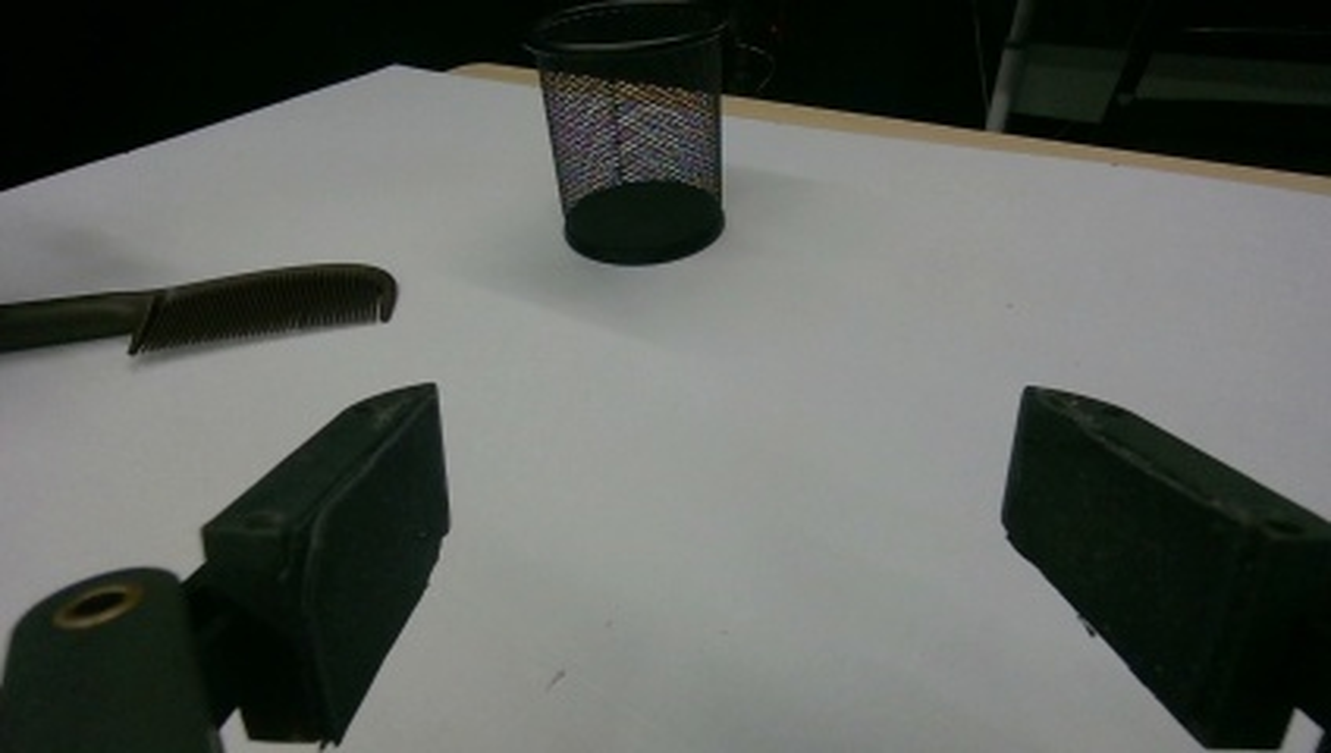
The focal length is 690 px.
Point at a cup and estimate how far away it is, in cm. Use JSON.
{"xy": [626, 54], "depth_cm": 26.3}
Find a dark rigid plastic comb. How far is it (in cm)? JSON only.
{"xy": [306, 296], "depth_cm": 31.3}
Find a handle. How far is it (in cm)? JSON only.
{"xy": [86, 318], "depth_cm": 29.7}
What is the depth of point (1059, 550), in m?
0.085
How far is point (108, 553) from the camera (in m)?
0.209
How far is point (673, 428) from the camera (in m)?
0.238
